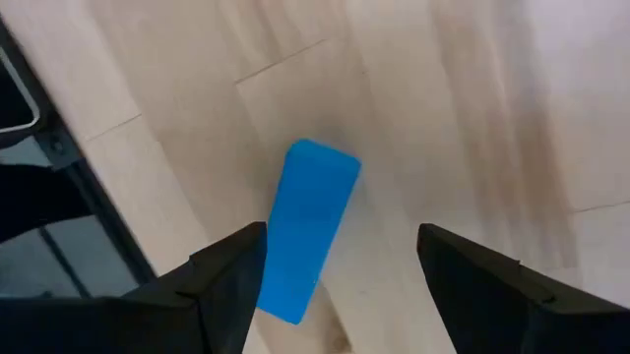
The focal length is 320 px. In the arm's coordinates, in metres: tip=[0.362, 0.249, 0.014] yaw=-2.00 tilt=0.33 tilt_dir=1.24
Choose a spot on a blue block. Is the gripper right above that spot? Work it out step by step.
Blue block: at (307, 229)
Where the gripper would land: (354, 217)
Offset right in the picture ~ -0.014 m
Offset up in the picture ~ -0.001 m
Picture right, in the arm's axes = (cos(yaw), sin(yaw)) = (cos(-2.00), sin(-2.00)) = (-0.416, -0.909)
Picture up, in the arm's axes = (-sin(yaw), cos(yaw)) = (0.909, -0.416)
Move = offset right * picture right + offset up * picture up = -0.014 * (-0.416, -0.909) + (-0.001) * (0.909, -0.416) = (0.005, 0.013) m
New position = tip + move = (0.362, 0.249) + (0.005, 0.013) = (0.367, 0.262) m
Length of the move = sqrt(0.005**2 + 0.013**2) = 0.014 m
Lined up (within 0.02 m)? 0.014 < 0.02, so yes
